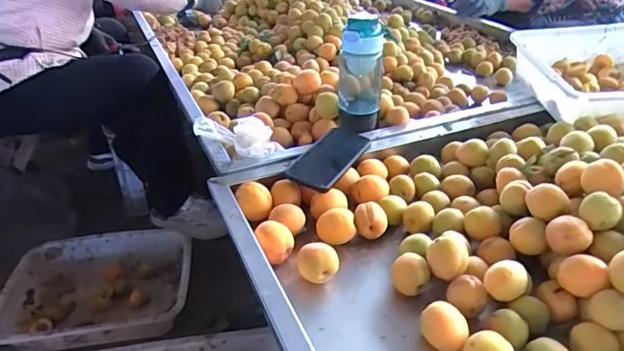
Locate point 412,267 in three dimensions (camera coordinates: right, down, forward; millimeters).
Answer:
(123, 112, 571)

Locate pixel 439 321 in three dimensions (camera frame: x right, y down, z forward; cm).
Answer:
(13.7, 15.6, 50.2)

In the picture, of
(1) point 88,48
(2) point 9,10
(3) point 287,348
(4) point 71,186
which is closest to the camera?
(3) point 287,348

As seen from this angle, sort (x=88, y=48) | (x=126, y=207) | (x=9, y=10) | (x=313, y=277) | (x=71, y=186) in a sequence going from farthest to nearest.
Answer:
(x=71, y=186)
(x=126, y=207)
(x=88, y=48)
(x=9, y=10)
(x=313, y=277)

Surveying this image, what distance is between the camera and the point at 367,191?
0.715 metres

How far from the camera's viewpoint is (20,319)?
107.8 centimetres

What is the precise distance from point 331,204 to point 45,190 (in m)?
1.205

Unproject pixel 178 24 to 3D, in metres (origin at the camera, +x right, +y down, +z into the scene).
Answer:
(-0.421, -0.476, 1.481)

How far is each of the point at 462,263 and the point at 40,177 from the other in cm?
150.1

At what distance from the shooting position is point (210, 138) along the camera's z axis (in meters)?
0.822

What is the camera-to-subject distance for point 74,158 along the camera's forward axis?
1728 millimetres

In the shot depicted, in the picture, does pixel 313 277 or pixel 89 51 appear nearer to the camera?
pixel 313 277

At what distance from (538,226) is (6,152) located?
4.589ft

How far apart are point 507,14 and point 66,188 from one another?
1532mm

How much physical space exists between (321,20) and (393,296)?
90.2cm

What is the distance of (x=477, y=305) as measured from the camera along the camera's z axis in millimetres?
534

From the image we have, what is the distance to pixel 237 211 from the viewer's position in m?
0.638

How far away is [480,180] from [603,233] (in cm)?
24.0

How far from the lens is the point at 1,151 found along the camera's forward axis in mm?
1367

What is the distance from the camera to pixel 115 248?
4.007ft

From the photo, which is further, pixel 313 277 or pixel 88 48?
pixel 88 48

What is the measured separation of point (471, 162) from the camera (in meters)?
0.767

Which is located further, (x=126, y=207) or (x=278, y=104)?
(x=126, y=207)
